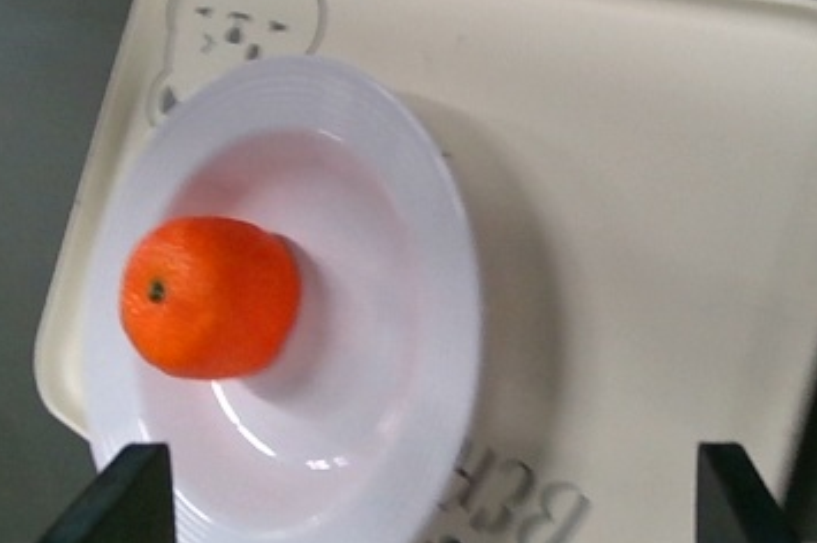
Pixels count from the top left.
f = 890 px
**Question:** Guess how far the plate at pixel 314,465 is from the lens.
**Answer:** 37.7 centimeters

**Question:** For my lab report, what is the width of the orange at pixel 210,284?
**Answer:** 7.3 centimeters

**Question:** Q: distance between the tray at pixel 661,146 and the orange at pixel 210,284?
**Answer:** 18.4 centimeters

